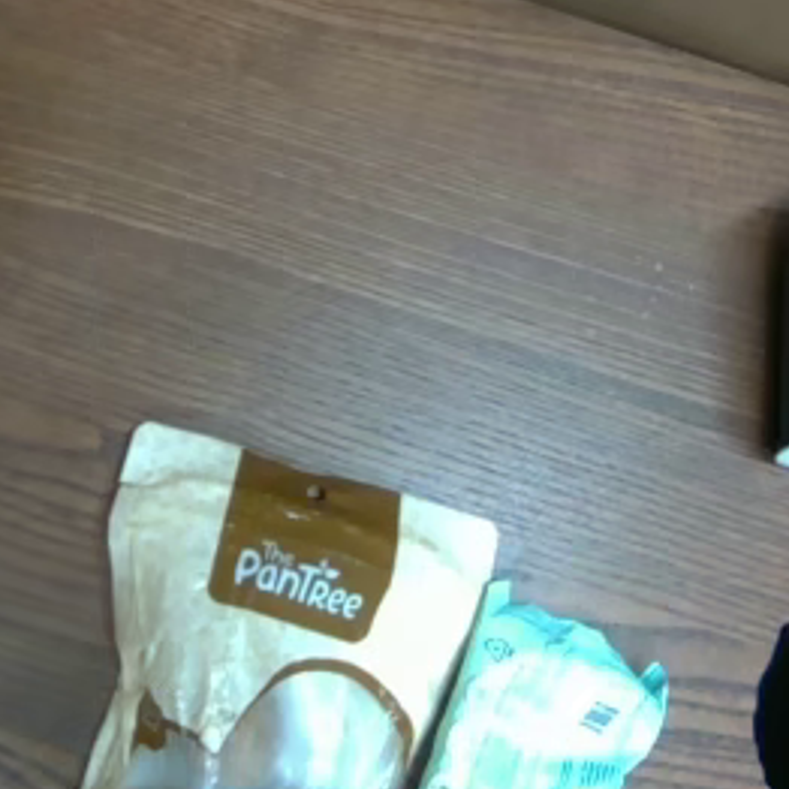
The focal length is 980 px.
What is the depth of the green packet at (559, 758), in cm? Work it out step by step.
Physical size ≈ 7.6 cm
Opposite edges: (444, 717), (625, 782)
Size in pixels = √((625 − 444)² + (782 − 717)²) = 192 px
Distance = focal length × physical size ÷ size in pixels = 980 × 7.6 ÷ 192 = 38.8 cm
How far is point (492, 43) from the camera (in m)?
0.459
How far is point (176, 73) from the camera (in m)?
0.448
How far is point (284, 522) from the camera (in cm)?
37.7
